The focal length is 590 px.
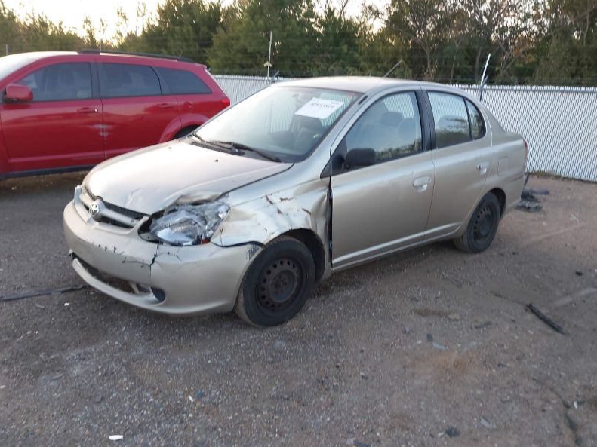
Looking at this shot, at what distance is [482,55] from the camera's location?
19630 millimetres

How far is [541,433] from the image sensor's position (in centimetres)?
326

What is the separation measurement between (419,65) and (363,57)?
194 centimetres

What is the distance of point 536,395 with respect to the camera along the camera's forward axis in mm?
3621

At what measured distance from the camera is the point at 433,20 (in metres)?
20.2

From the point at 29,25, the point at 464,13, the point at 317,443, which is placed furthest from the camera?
the point at 29,25

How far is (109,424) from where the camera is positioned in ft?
10.2

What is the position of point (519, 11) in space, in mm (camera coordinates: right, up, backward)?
(7246, 6949, -19376)

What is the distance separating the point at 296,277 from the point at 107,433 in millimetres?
1710

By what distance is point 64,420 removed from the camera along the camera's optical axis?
3104 mm

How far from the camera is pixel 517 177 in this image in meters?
6.24

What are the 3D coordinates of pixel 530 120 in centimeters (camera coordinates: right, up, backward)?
(448, 199, -1138)

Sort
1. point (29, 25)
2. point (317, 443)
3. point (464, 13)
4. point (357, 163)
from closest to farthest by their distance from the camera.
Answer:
1. point (317, 443)
2. point (357, 163)
3. point (464, 13)
4. point (29, 25)

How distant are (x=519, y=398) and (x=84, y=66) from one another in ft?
21.6

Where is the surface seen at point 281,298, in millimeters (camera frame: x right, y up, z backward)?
(-124, -533, -4195)

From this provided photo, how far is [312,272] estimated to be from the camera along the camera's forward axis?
4.33m

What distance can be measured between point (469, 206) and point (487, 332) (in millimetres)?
1595

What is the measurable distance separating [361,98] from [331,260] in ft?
4.35

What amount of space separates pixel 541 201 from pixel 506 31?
12569mm

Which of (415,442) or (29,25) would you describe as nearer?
(415,442)

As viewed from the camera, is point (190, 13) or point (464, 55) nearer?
point (464, 55)

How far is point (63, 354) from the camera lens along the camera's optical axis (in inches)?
147

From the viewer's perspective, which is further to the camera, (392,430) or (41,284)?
(41,284)
